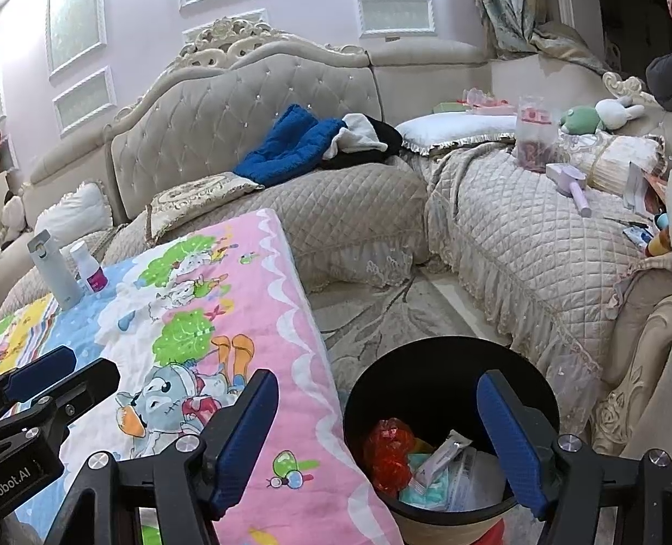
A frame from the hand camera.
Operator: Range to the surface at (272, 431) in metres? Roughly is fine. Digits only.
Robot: 0.24
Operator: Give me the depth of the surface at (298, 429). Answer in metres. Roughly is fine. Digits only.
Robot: 0.24
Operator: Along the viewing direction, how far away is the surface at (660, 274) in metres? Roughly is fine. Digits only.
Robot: 0.34
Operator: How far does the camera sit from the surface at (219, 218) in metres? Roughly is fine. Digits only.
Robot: 1.15
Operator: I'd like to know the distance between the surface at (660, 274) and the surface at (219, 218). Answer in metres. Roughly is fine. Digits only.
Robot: 1.24
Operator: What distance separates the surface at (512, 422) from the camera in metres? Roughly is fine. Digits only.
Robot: 0.08
